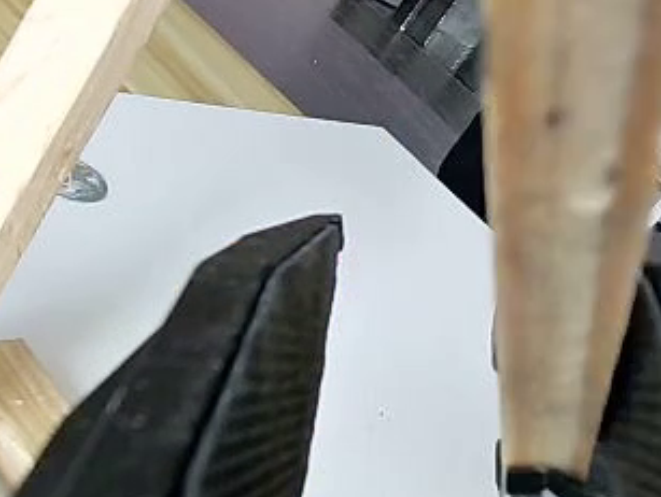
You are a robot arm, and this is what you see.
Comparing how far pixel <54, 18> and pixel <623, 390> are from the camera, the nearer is pixel <623, 390>.
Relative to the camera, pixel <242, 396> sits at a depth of 6.6 centimetres.
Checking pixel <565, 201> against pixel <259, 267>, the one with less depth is pixel <565, 201>.
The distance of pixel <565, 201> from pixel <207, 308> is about 3.9 centimetres.
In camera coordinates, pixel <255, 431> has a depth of 6.9 centimetres.
